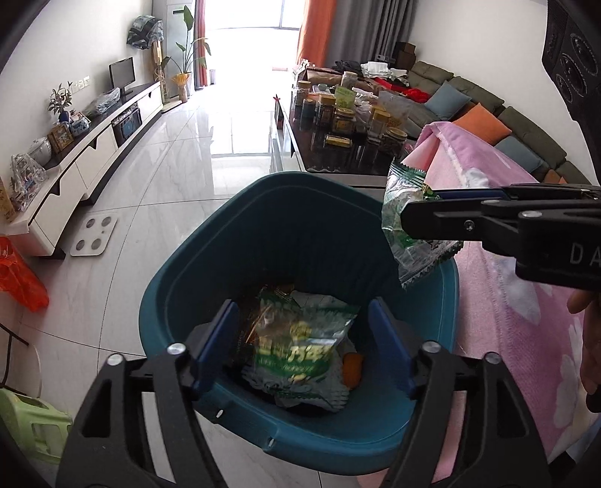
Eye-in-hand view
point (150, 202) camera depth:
107 centimetres
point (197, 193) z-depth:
116 centimetres
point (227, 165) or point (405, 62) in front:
point (227, 165)
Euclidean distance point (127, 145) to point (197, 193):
95 centimetres
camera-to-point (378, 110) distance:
84 centimetres
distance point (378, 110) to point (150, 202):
125 centimetres
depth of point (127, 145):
131 centimetres
